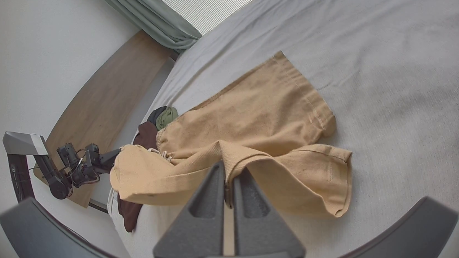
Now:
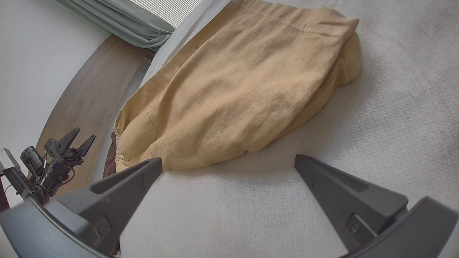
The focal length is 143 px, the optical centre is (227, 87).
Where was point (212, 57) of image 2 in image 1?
[250, 94]
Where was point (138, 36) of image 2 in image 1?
[166, 36]
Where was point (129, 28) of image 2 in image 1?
[159, 27]
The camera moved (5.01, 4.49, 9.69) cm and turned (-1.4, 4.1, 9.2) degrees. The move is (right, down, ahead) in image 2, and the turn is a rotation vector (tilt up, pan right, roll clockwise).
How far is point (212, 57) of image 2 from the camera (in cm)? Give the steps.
In image 1: (250, 94)
Lens distortion: small
With the camera's turn undone = (250, 94) rotated by (1.4, -4.1, -9.2) degrees = (240, 88)
Parallax in y = 88 − 57 = 31 px
Pixels from centre = 88 − 87 = 1 px
Depth = (focal length × move down − pixels from centre × move ahead) ÷ parallax = (143 × 4.49 − 1 × 9.69) ÷ 31 = (642.07 − 9.69) ÷ 31 = 632.38 ÷ 31 = 20.4 cm
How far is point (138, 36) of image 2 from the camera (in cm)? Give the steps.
In image 1: (166, 36)
Lens distortion: too large to triangulate
Depth by eye ≈ 107.0 cm
